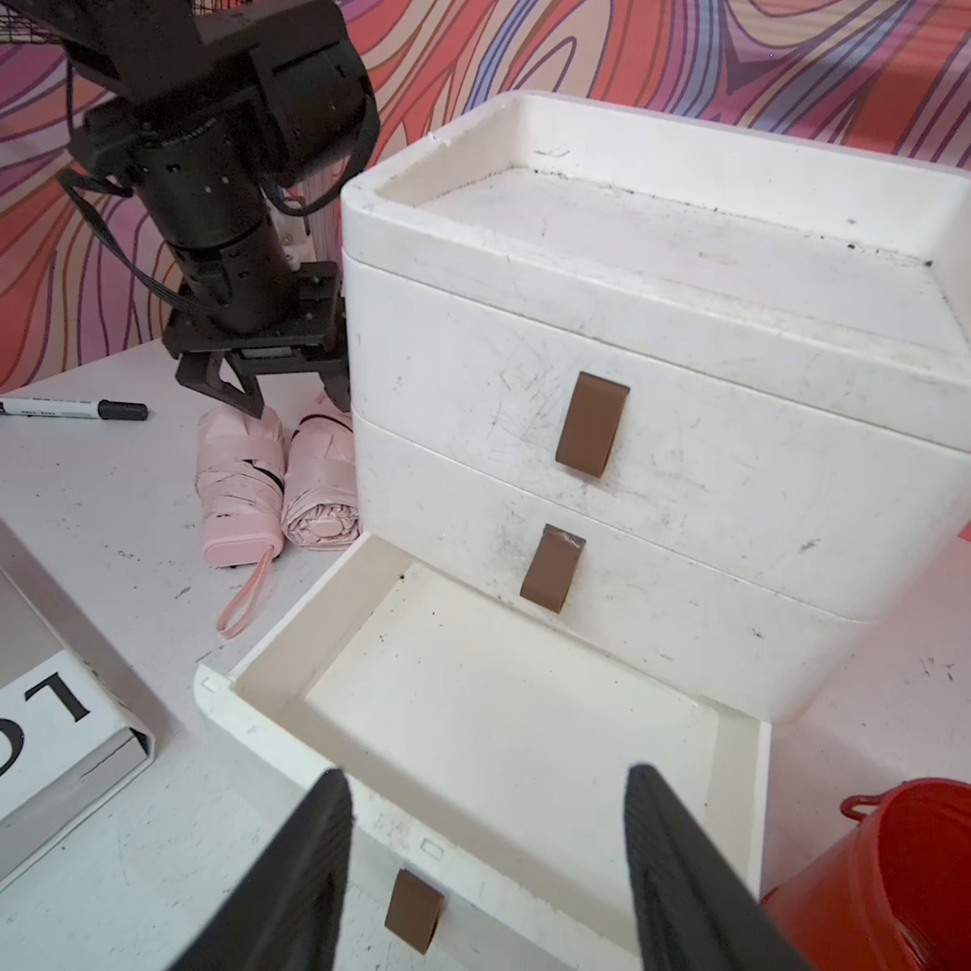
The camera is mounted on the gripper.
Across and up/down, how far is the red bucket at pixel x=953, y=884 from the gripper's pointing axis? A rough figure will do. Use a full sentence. The sideways and vertical offset from the gripper's axis to the red bucket at pixel x=953, y=884 is 199 mm right and 163 mm down.
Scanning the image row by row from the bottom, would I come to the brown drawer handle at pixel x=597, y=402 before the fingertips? No.
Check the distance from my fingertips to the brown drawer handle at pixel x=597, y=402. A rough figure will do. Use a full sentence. Distance from the claw tips to the brown drawer handle at pixel x=597, y=402 is estimated at 151 mm.
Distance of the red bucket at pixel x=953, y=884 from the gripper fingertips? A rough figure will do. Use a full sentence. The distance separating the red bucket at pixel x=953, y=884 from the fingertips is 268 mm.
